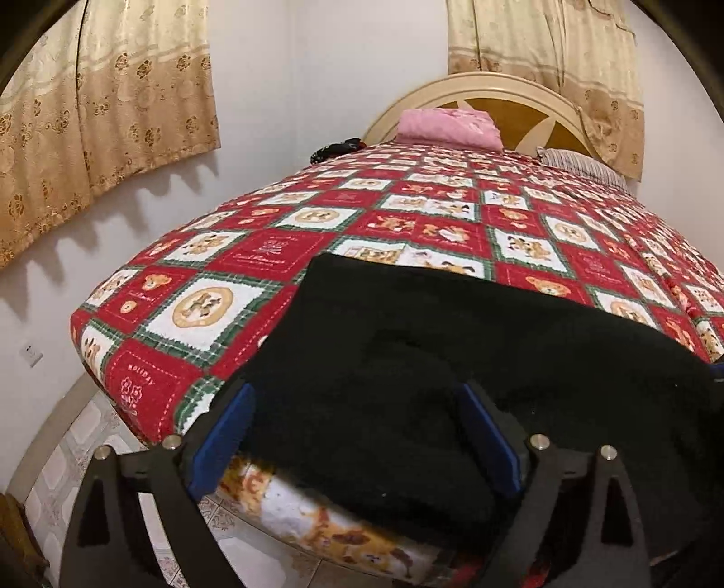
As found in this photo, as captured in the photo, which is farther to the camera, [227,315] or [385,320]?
[227,315]

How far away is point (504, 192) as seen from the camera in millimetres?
416

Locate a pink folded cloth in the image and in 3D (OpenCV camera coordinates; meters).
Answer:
(448, 126), at (0.475, -0.926, 1.132)

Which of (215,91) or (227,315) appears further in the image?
(215,91)

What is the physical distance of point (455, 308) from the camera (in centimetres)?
14.4

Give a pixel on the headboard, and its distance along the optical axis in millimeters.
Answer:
[512,100], 1139 millimeters

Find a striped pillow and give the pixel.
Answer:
(584, 165)

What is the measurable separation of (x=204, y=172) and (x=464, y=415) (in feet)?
4.848

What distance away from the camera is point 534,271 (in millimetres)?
210

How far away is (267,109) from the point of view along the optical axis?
53.32 inches

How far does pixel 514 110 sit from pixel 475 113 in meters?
0.320

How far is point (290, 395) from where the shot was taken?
11.1cm

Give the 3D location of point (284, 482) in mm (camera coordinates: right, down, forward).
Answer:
(-29, 71, 95)

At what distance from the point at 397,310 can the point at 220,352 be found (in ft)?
0.354

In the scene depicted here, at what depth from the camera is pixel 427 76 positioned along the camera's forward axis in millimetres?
1262

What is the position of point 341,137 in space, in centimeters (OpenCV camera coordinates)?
(-9.1, -122.9, 171.5)

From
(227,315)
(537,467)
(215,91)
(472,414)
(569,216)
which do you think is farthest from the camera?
(215,91)

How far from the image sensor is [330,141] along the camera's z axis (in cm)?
175.6

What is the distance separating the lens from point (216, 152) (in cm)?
113.7

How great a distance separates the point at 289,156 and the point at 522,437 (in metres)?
2.037

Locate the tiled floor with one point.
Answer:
[68, 457]
